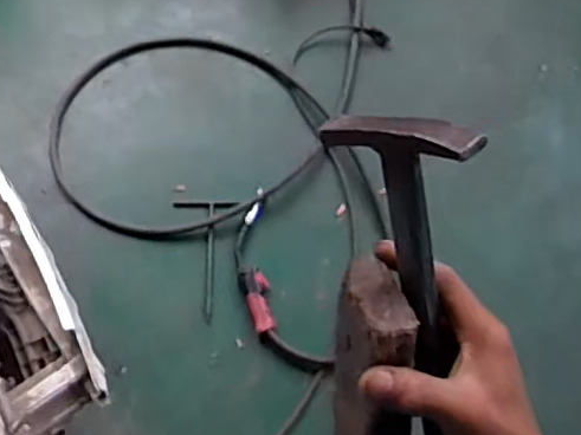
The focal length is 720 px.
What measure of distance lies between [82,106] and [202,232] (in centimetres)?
50.4

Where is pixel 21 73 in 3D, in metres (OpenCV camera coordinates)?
(-0.715, -0.384, 1.860)

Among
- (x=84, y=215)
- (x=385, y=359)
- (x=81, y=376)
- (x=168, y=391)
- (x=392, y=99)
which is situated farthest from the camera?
(x=392, y=99)

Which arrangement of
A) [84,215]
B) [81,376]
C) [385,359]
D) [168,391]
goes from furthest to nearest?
[84,215]
[168,391]
[81,376]
[385,359]

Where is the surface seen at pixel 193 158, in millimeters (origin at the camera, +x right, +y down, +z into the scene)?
(-235, -141, 1718)

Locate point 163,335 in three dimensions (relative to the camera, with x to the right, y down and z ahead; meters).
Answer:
(-0.286, 0.266, 1.589)

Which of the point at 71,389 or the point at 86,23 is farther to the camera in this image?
the point at 86,23

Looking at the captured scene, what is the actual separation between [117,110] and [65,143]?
0.596 feet

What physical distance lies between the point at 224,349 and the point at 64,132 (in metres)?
0.70

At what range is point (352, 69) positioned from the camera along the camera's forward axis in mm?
1932

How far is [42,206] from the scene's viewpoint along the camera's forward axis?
1690 millimetres

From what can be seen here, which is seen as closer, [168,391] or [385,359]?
[385,359]

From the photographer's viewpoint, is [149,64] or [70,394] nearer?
[70,394]

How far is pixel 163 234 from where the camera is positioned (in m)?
1.70

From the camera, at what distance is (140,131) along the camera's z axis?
1.83 m

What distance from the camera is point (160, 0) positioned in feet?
6.67

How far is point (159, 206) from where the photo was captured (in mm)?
1700

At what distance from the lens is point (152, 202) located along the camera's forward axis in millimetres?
1702

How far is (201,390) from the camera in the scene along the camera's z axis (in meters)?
1.52

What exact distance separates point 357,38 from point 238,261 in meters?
0.71

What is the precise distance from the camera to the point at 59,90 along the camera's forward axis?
1825 millimetres

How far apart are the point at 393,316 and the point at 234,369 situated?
1158mm

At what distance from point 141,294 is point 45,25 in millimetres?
870
